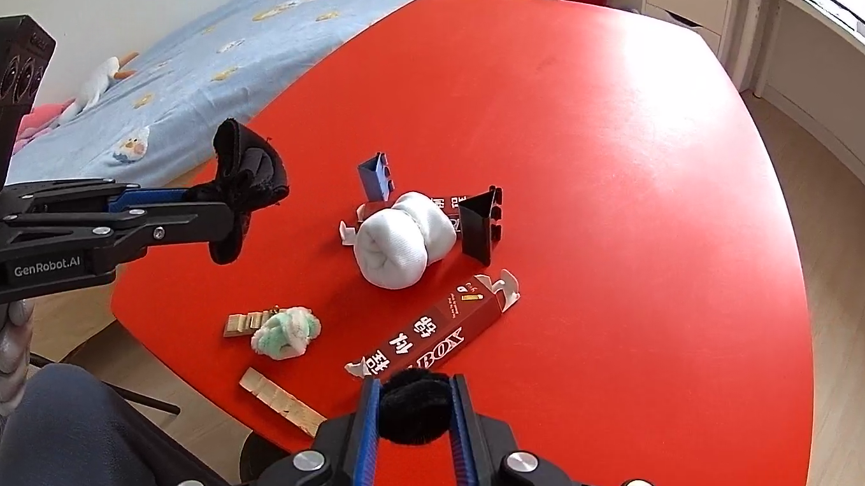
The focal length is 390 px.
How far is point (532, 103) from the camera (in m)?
0.312
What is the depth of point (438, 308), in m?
0.193
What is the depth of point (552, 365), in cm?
18.2
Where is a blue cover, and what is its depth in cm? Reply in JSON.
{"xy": [281, 32], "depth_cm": 79.1}
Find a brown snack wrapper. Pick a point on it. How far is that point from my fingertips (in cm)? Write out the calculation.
Where the fingertips would meet: pixel (414, 399), depth ~ 12.9 cm
Brown snack wrapper: pixel (479, 299), depth ~ 19.2 cm
Forward = object depth - fingertip depth = 19.2 - 12.9 = 6.3 cm
Right of the fingertips ~ 3.3 cm
Down from the fingertips ~ -3.2 cm
Distance = sqrt(forward**2 + right**2 + down**2) = sqrt(6.3**2 + 3.3**2 + (-3.2)**2) = 7.8 cm
